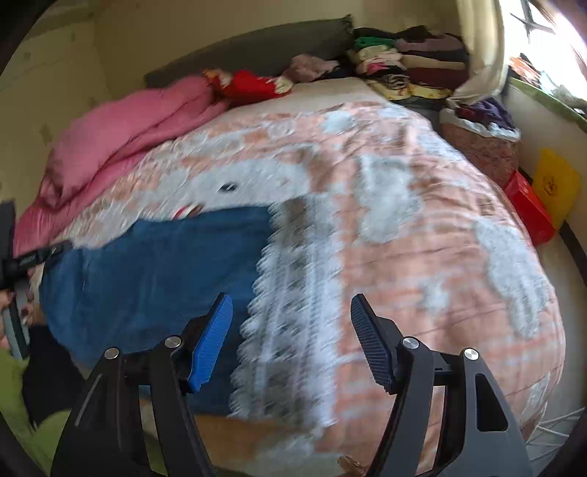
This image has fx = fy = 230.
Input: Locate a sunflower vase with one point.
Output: Not visible.
